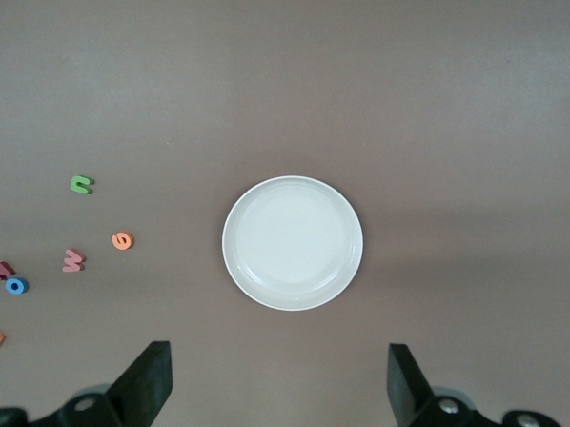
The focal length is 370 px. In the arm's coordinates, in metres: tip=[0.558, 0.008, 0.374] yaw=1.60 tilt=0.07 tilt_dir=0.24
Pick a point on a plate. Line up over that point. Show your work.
Plate: pixel (293, 233)
Where the gripper would land: (293, 211)
Gap right in the image ≈ -0.001 m
Gap up in the image ≈ -0.032 m
Image right, in the arm's axes = (cos(yaw), sin(yaw)) = (cos(1.60), sin(1.60)) = (-0.029, 1.000)
Image up, in the arm's axes = (-sin(yaw), cos(yaw)) = (-1.000, -0.029)
Move = gap right × image right + gap up × image up = -0.001 × (-0.029, 1.000) + (-0.032) × (-1.000, -0.029) = (0.032, 0.000) m
New position = tip + move = (0.558, 0.008) + (0.032, 0.000) = (0.590, 0.008) m
Distance to move = √(0.032² + 0.000²) = 0.032 m
Lined up to begin with (within 0.02 m)? 0.032 ≥ 0.02, so no
